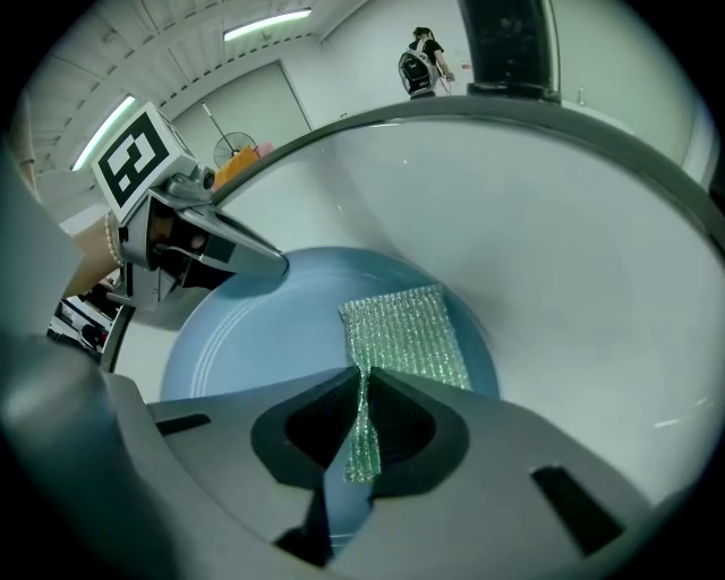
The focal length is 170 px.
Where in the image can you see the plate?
(250, 329)

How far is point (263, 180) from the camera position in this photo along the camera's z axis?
7.01 inches

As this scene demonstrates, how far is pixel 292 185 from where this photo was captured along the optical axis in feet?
0.61

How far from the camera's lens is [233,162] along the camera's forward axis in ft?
2.90

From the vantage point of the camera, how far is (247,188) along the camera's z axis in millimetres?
175

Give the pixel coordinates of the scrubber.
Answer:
(403, 329)

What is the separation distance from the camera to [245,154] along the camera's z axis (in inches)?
35.86

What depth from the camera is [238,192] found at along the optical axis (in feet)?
0.56
